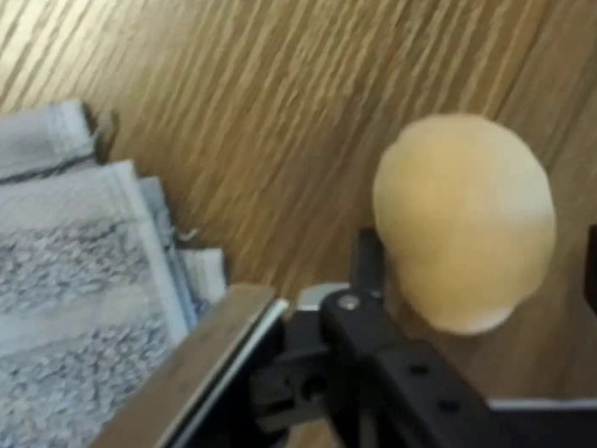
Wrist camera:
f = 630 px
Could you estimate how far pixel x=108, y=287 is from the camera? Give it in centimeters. I'd estimate 17.4cm.
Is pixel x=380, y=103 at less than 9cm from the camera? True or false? False
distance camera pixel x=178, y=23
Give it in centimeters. Estimated at 16.5cm.
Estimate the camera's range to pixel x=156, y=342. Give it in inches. 6.9in or so.
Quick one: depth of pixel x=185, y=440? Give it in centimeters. Roughly 9.1cm.
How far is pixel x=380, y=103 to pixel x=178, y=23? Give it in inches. Roughly 2.2in.
